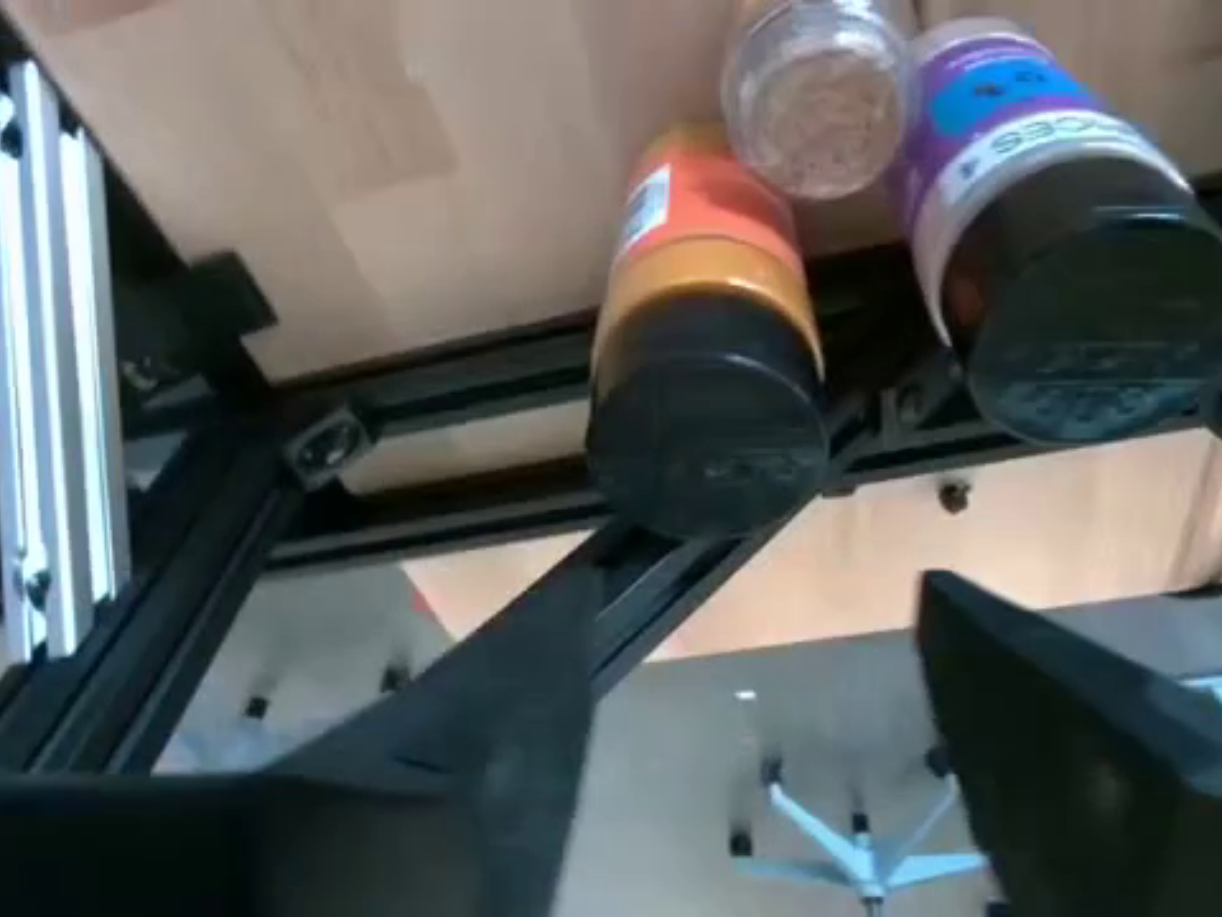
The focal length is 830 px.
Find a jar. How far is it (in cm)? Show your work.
Location: (706, 436)
Edge pixels: (596, 331), (815, 331)
Span in the image = 815 − 596 = 219 px
Real span ≈ 4.4 cm
Distance from the camera = focal length × real span / span in the image = 830 × 4.4 / 219 = 16.7 cm
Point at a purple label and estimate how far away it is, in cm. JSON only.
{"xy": [994, 80], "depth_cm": 16.8}
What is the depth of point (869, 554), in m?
0.332
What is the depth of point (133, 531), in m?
0.226
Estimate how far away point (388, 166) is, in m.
0.233
